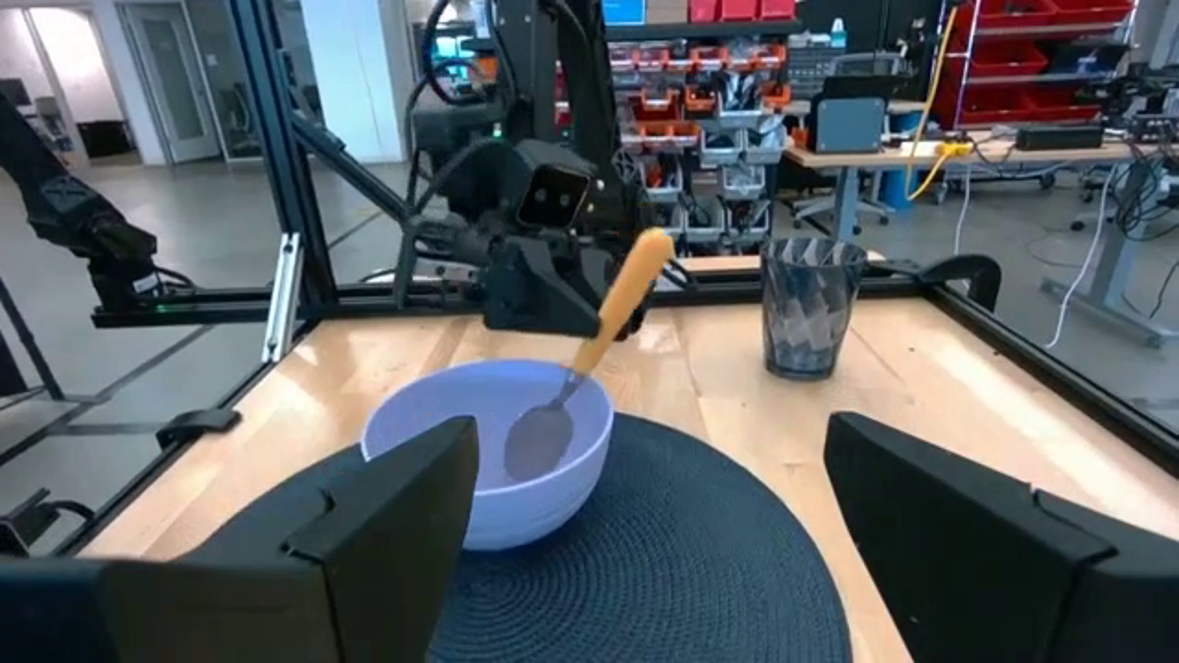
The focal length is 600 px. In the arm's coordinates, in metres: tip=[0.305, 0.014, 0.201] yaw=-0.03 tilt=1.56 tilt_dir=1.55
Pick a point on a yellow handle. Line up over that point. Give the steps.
Yellow handle: pixel (653, 249)
Spot straight below the gripper: below the image
Gap right in the image ≈ 0.018 m
Gap up in the image ≈ 0.205 m
Image right, in the arm's axes = (cos(yaw), sin(yaw)) = (cos(-0.03), sin(-0.03)) = (1.000, -0.030)
Image up, in the arm's axes = (-sin(yaw), cos(yaw)) = (0.030, 1.000)
Move = gap right · image right + gap up · image up = 0.018 · (1.000, -0.030) + 0.205 · (0.030, 1.000) = (0.024, 0.204) m
Target = tip + move = (0.305, 0.014) + (0.024, 0.204) = (0.329, 0.218) m
Distance to move = √(0.024² + 0.204²) = 0.205 m
Lined up already (within 0.02 m)? 0.205 ≥ 0.02, so no
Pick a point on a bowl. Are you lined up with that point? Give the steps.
Bowl: pixel (489, 389)
Spot straight below the gripper: below the image
Gap right in the image ≈ -0.092 m
Gap up in the image ≈ 0.281 m
Image right, in the arm's axes = (cos(yaw), sin(yaw)) = (cos(-0.03), sin(-0.03)) = (1.000, -0.030)
Image up, in the arm's axes = (-sin(yaw), cos(yaw)) = (0.030, 1.000)
Move = gap right · image right + gap up · image up = -0.092 · (1.000, -0.030) + 0.281 · (0.030, 1.000) = (-0.084, 0.284) m
Target = tip + move = (0.305, 0.014) + (-0.084, 0.284) = (0.221, 0.298) m
Distance to move = √((-0.084)² + 0.284²) = 0.296 m
Lined up (within 0.02 m)? 0.296 ≥ 0.02, so no
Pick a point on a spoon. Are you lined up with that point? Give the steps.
Spoon: pixel (542, 430)
Spot straight below the gripper: below the image
Gap right in the image ≈ -0.055 m
Gap up in the image ≈ 0.261 m
Image right, in the arm's axes = (cos(yaw), sin(yaw)) = (cos(-0.03), sin(-0.03)) = (1.000, -0.030)
Image up, in the arm's axes = (-sin(yaw), cos(yaw)) = (0.030, 1.000)
Move = gap right · image right + gap up · image up = -0.055 · (1.000, -0.030) + 0.261 · (0.030, 1.000) = (-0.047, 0.263) m
Target = tip + move = (0.305, 0.014) + (-0.047, 0.263) = (0.258, 0.277) m
Distance to move = √((-0.047)² + 0.263²) = 0.267 m
Lined up (within 0.02 m)? 0.267 ≥ 0.02, so no
